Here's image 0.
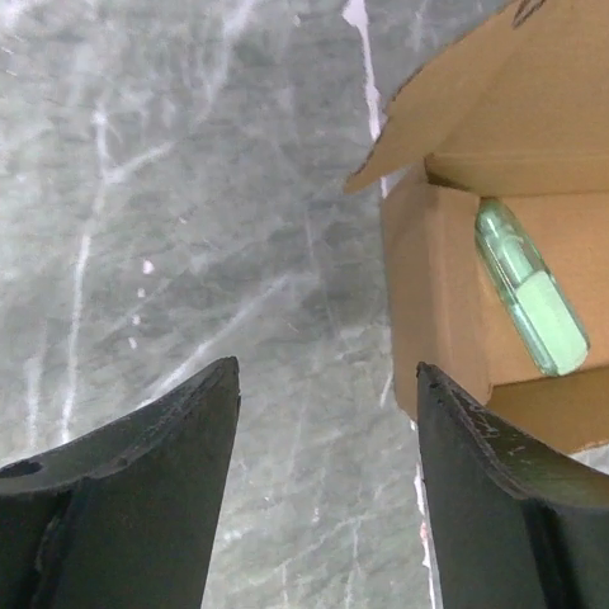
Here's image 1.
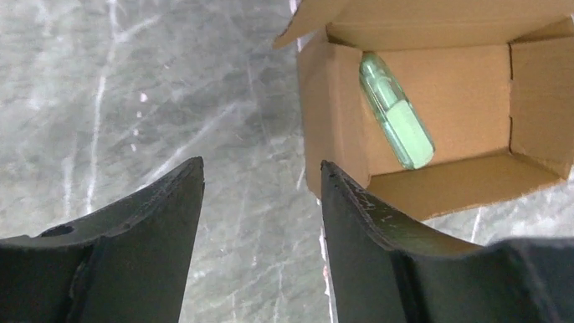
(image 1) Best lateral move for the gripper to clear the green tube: left.
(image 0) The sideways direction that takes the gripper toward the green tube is right.
